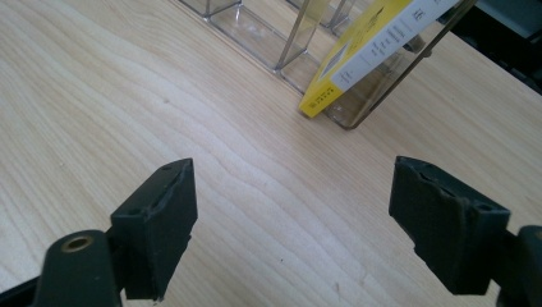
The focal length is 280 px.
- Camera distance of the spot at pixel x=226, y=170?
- Approximately 184 mm.
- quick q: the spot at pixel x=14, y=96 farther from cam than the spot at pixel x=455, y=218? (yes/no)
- Yes
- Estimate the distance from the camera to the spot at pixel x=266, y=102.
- Maybe 222 mm.
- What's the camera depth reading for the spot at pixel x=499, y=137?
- 283 mm.
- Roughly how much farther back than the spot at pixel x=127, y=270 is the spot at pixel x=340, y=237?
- About 119 mm further away.
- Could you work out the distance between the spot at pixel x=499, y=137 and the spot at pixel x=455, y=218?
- I get 289 mm.
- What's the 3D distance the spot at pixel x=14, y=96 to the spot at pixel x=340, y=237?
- About 222 mm.
